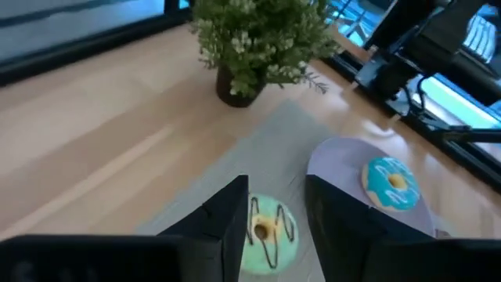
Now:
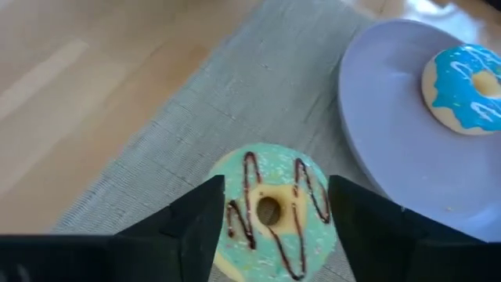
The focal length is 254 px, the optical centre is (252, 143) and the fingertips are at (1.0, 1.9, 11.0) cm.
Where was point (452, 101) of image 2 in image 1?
[376, 188]
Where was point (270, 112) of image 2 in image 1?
[267, 178]
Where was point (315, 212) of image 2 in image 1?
[286, 234]
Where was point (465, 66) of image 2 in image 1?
[384, 169]
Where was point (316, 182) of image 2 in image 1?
[288, 219]
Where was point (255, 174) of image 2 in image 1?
[256, 208]
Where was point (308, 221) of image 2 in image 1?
[281, 238]
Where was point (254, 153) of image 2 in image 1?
[256, 198]
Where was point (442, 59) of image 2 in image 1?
[372, 163]
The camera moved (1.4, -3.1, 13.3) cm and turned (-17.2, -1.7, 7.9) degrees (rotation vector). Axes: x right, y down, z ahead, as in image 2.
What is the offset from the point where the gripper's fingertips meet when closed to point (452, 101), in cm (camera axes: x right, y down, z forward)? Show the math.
In image 1: (376, 188)
Lens distortion: small
With the camera's turn undone = (376, 188) rotated by (17.2, 1.7, -7.9) degrees = (386, 93)
Shift in x = 386 - 452 = -66 px
Pixels from centre = 386 - 252 = 134 px
Depth = (focal length * move right - pixels from centre * move ahead) / shift = (254 * 1.4 - 134 * 13.3) / (-66) = (355.6 - 1782.2) / (-66) = -1426.6 / (-66) = 21.6 cm
Right of the camera ≈ 17.2 cm
Down from the camera ≈ -3.6 cm
Offset = (right, down, depth) - fingertips = (17.2, -3.6, 21.6) - (1.0, 1.9, 11.0) = (16.2, -5.5, 10.6) cm
Would the fingertips close on that exact spot? no
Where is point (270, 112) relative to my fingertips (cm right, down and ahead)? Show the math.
In image 1: (267, 178)
Lens distortion: small, but the parallax is too slight for a reliable depth
Estimated depth ≈ 19.1 cm
Right of the camera = (x - centre x) * depth / focal length = (270 - 252) * 19.1 / 254 = 1.4 cm
Down from the camera = (y - centre y) * depth / focal length = (112 - 143) * 19.1 / 254 = -2.3 cm
Offset = (right, down, depth) - fingertips = (1.4, -2.3, 19.1) - (1.0, 1.9, 11.0) = (0.4, -4.2, 8.1) cm
Would the fingertips close on that exact spot? no
